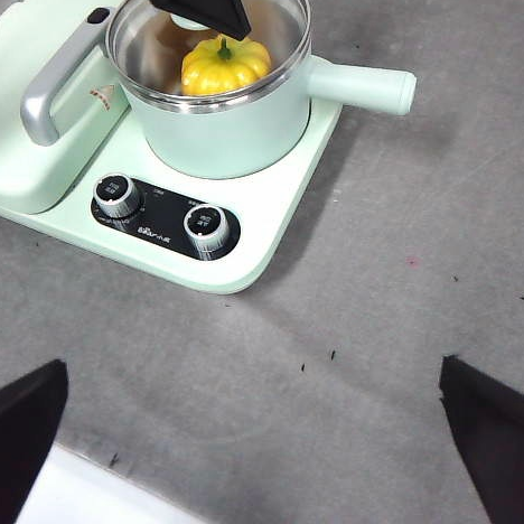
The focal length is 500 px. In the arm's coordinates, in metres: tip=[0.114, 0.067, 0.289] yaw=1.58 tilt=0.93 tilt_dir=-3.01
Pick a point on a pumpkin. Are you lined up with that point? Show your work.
Pumpkin: pixel (224, 66)
Going straight down, the gripper lands at: (316, 498)
Offset right in the image ≈ -0.051 m
Offset up in the image ≈ 0.312 m
Image right, in the arm's axes = (cos(yaw), sin(yaw)) = (cos(1.58), sin(1.58)) = (-0.009, 1.000)
Image up, in the arm's axes = (-sin(yaw), cos(yaw)) = (-1.000, -0.009)
Move = offset right × image right + offset up × image up = -0.051 × (-0.009, 1.000) + 0.312 × (-1.000, -0.009) = (-0.312, -0.054) m
New position = tip + move = (0.114, 0.067) + (-0.312, -0.054) = (-0.198, 0.013) m
Length of the move = √((-0.312)² + (-0.054)²) = 0.317 m
Lined up (within 0.02 m)? 0.317 ≥ 0.02, so no
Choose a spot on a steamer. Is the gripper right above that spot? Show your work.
Steamer: pixel (222, 137)
Going straight down, the gripper lands at: (316, 498)
Offset right in the image ≈ -0.051 m
Offset up in the image ≈ 0.237 m
Image right, in the arm's axes = (cos(yaw), sin(yaw)) = (cos(1.58), sin(1.58)) = (-0.009, 1.000)
Image up, in the arm's axes = (-sin(yaw), cos(yaw)) = (-1.000, -0.009)
Move = offset right × image right + offset up × image up = -0.051 × (-0.009, 1.000) + 0.237 × (-1.000, -0.009) = (-0.237, -0.053) m
New position = tip + move = (0.114, 0.067) + (-0.237, -0.053) = (-0.123, 0.014) m
Length of the move = √((-0.237)² + (-0.053)²) = 0.243 m
Lined up (within 0.02 m)? 0.243 ≥ 0.02, so no
